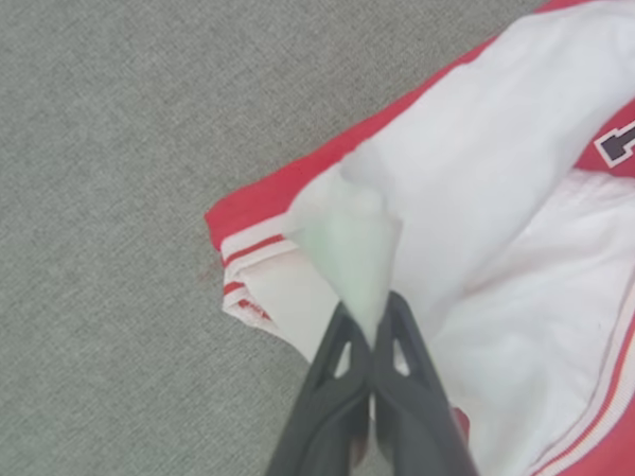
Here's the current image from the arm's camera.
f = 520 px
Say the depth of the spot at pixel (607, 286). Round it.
around 18 cm
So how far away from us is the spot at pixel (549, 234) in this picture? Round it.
around 19 cm
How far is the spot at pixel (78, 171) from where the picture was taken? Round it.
around 24 cm
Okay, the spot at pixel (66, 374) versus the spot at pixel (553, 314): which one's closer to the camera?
the spot at pixel (553, 314)
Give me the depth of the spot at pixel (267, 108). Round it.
around 23 cm
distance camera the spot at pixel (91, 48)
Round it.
around 25 cm
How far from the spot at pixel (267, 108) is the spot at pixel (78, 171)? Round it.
around 8 cm
